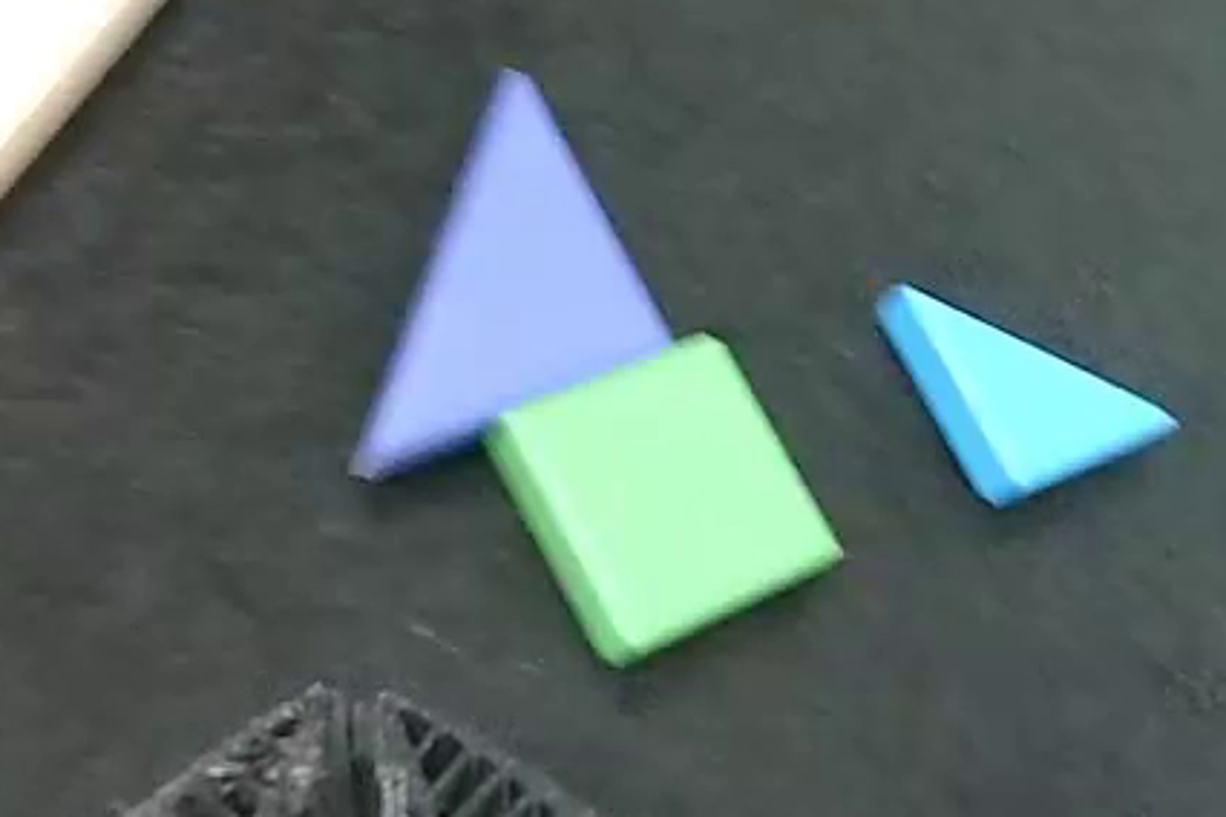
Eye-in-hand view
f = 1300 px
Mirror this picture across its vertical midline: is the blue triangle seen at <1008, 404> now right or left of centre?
Left
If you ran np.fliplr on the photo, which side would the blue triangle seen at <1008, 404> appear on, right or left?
Left
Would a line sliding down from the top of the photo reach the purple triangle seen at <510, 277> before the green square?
Yes
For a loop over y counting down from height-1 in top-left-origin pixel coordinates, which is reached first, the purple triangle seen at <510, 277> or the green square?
The green square
